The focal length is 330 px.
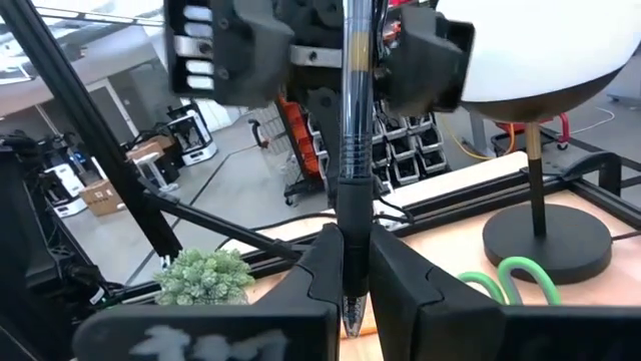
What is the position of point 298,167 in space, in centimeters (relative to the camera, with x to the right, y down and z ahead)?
(-20.6, -13.5, 291.6)

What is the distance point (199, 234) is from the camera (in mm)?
2940

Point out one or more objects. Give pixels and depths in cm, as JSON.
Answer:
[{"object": "dark pen", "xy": [353, 150], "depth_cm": 9.9}]

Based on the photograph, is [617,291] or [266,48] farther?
[617,291]

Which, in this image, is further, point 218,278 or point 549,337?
point 218,278

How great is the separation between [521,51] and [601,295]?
11.86 inches

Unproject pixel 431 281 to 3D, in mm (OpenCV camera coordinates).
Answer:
(22, 20, 66)

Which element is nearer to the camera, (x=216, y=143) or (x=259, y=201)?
(x=259, y=201)

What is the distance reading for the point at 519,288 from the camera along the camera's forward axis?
0.425 metres

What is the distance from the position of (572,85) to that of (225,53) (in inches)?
12.36

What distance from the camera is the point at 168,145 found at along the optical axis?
16.223 feet

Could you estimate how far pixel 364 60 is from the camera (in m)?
0.096

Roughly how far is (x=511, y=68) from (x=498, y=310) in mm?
347

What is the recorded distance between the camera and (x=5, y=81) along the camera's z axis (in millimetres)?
4108

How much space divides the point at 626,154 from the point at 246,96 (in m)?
2.584

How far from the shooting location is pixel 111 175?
0.534 metres

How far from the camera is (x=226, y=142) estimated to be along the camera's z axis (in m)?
5.439

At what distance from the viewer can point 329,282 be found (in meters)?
0.066
